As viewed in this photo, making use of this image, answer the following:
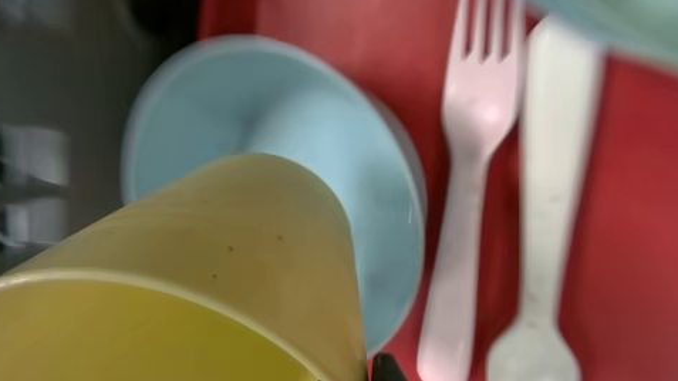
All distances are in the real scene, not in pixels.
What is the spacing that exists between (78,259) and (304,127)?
132 millimetres

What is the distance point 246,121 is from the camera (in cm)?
19.7

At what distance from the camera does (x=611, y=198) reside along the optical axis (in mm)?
149

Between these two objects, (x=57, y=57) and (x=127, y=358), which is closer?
(x=127, y=358)

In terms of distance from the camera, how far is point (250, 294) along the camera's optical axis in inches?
2.68

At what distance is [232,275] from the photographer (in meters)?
0.07

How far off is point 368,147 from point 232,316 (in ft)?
0.42

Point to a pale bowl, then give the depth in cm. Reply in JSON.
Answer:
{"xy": [324, 135], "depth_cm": 18.9}

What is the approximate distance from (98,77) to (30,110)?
0.03 metres

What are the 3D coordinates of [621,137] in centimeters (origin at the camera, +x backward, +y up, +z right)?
(-14.4, 1.7, 9.1)

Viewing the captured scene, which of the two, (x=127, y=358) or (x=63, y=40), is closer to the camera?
(x=127, y=358)

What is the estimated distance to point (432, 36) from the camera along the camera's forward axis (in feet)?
0.53

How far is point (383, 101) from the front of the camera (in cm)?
17.6

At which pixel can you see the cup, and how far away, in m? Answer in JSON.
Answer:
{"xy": [168, 322], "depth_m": 0.118}

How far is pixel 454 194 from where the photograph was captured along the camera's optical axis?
165mm

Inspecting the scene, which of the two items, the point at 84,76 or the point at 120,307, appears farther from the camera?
the point at 84,76

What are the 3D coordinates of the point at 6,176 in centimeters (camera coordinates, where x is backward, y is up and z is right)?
(-17.6, 0.5, -12.3)

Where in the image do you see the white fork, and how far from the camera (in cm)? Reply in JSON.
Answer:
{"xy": [472, 164], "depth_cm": 16.0}

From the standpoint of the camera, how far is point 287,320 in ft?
0.22

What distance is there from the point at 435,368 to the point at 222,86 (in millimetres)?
141
